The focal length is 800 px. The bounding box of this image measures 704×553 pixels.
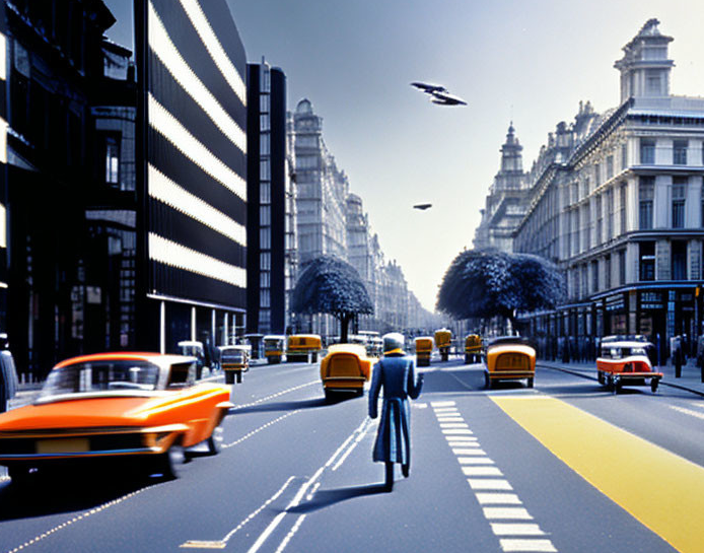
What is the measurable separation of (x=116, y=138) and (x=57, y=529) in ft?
101

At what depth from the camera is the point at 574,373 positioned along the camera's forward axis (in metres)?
35.6

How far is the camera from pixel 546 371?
3820cm

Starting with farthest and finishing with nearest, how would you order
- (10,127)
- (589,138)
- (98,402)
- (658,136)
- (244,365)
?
(589,138) → (658,136) → (244,365) → (10,127) → (98,402)

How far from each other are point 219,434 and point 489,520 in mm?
5520

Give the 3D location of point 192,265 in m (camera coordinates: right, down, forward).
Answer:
(-8.72, -0.60, 43.95)

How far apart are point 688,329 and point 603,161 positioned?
48.6 feet

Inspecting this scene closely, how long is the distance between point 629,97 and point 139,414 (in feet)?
163

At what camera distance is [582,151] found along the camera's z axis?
2541 inches

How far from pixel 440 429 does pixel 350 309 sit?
6375cm

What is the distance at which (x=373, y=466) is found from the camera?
10441 millimetres

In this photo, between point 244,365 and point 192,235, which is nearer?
point 244,365

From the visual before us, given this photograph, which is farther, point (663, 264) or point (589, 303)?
point (589, 303)

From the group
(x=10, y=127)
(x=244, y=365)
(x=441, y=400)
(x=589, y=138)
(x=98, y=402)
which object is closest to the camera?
(x=98, y=402)

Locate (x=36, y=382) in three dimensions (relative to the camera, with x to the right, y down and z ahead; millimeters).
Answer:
(-11350, 3797, 28937)

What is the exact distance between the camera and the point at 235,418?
1677 centimetres

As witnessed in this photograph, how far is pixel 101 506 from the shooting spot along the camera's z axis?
814 cm

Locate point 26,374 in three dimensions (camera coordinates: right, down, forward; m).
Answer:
(-11.69, 3.55, 28.98)

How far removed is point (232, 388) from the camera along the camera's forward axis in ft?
89.6

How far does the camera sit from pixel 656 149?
51840mm

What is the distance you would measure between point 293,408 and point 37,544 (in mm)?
12418

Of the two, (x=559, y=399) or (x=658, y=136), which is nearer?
(x=559, y=399)

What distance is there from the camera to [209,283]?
48.4m
